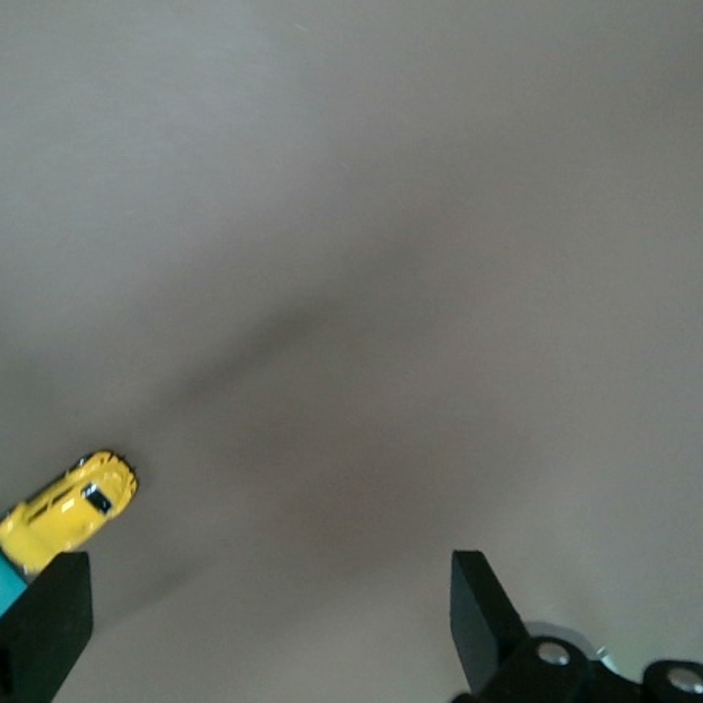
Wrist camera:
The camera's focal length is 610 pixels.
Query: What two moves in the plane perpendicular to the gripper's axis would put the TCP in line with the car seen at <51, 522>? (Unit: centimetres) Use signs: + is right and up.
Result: [-17.1, -9.4]
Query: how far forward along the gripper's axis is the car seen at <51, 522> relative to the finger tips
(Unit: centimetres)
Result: 25.2
